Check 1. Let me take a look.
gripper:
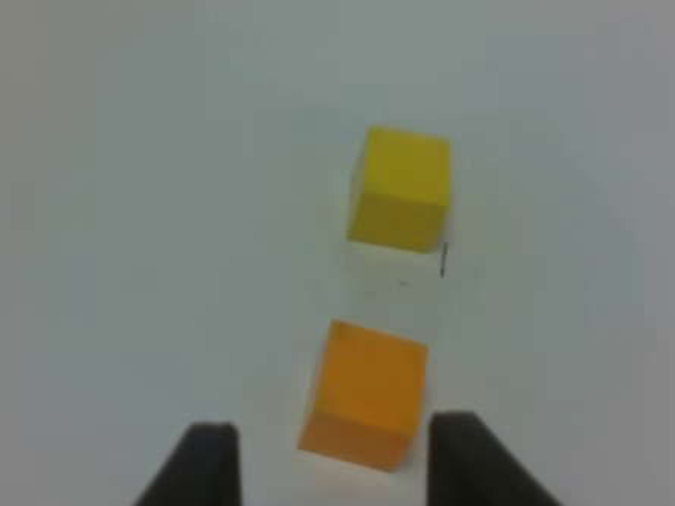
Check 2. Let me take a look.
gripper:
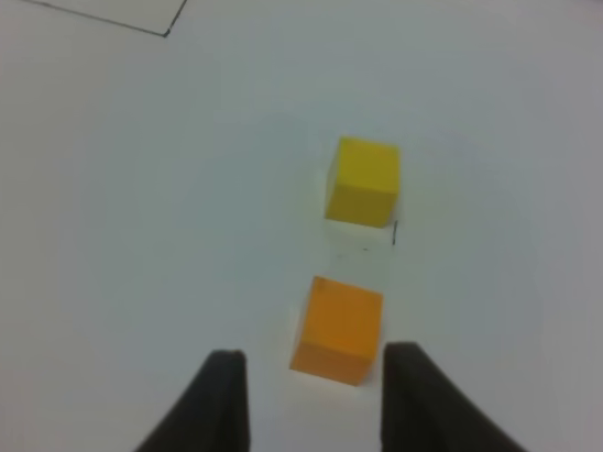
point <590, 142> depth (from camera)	0.54 m
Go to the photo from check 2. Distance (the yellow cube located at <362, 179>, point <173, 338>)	0.15 m
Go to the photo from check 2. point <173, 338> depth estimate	0.38 m
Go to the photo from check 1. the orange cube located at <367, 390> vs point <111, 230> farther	point <111, 230>
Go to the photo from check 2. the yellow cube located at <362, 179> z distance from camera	0.42 m
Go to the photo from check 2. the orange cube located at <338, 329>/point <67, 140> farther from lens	point <67, 140>
